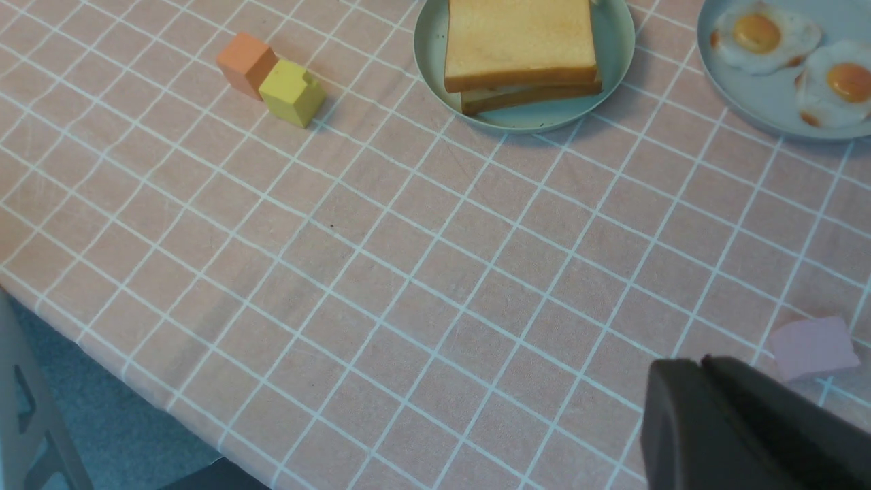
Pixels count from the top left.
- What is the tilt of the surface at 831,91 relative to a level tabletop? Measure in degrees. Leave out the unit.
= 5
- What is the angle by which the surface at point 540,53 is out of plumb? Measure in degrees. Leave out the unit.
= 89
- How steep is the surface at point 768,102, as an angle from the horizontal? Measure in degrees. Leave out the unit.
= 1
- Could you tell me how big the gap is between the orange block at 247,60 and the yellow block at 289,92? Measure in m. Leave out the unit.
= 0.01
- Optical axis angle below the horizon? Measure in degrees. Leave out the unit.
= 66
